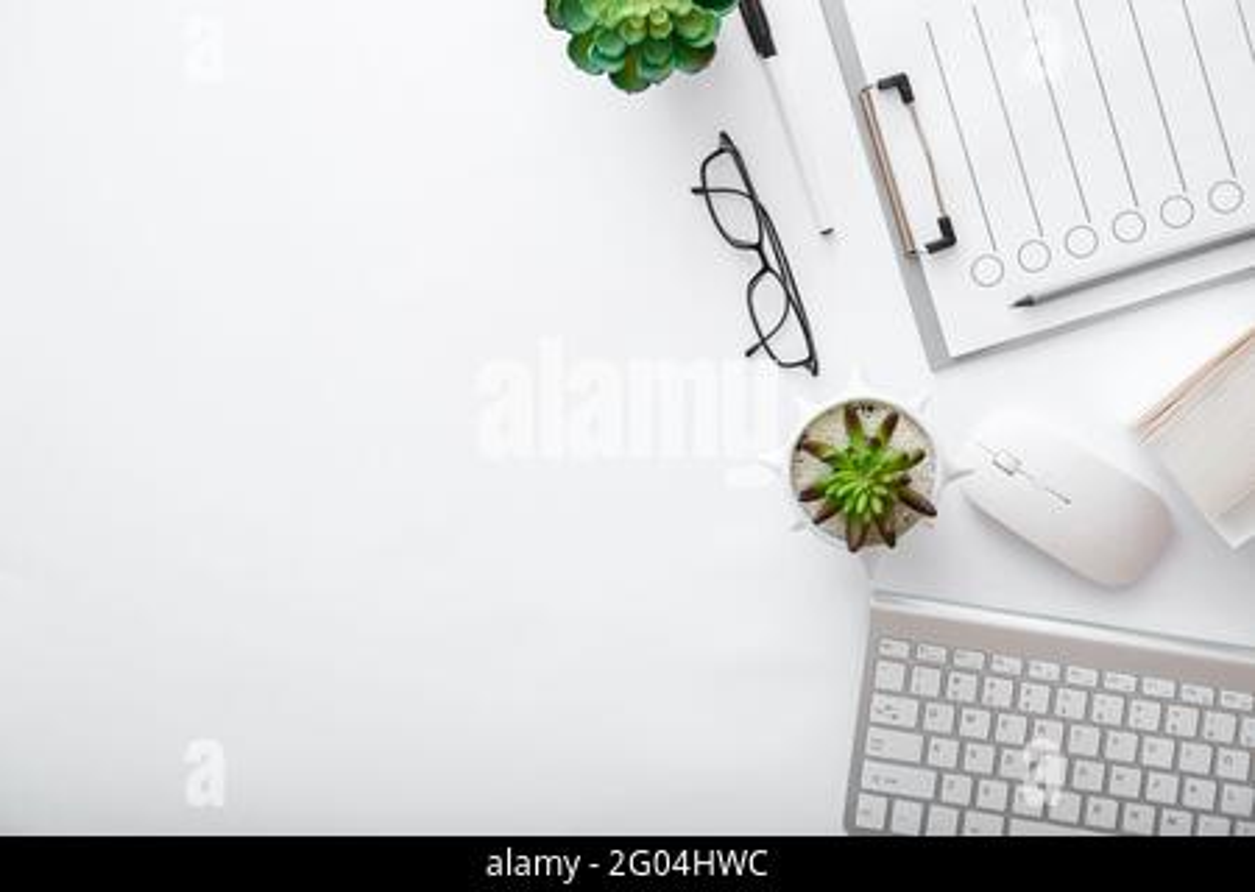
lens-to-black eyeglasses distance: 124 centimetres.
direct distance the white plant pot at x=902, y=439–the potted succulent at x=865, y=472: 4 centimetres.
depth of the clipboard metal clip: 122 centimetres.
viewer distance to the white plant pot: 120 centimetres.
